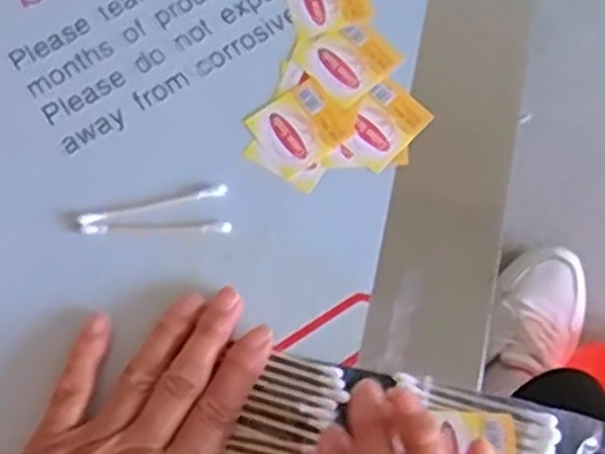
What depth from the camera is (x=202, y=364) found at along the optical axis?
0.372 meters

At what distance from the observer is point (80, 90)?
429 mm

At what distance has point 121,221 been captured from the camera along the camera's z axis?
40.8 cm

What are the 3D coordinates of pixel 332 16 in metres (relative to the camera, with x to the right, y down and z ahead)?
(0.016, -0.111, 0.439)

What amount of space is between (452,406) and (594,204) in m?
0.557

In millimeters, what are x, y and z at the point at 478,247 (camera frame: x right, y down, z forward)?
(84, 10, 401)

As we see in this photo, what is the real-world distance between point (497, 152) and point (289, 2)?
135 millimetres

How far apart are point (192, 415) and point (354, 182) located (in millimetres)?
138

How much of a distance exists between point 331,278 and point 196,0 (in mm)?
167

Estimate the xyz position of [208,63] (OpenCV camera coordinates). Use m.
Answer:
(-0.049, -0.085, 0.434)

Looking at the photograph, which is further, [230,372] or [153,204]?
[153,204]

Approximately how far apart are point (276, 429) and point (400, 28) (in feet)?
0.701

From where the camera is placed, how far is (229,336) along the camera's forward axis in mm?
380

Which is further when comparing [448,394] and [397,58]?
[397,58]

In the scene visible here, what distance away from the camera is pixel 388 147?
41.9cm

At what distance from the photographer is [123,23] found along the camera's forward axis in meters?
0.440

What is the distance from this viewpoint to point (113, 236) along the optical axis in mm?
406

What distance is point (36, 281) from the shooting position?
400mm

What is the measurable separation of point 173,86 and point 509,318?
45.5cm

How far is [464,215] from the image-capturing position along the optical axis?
1.330ft
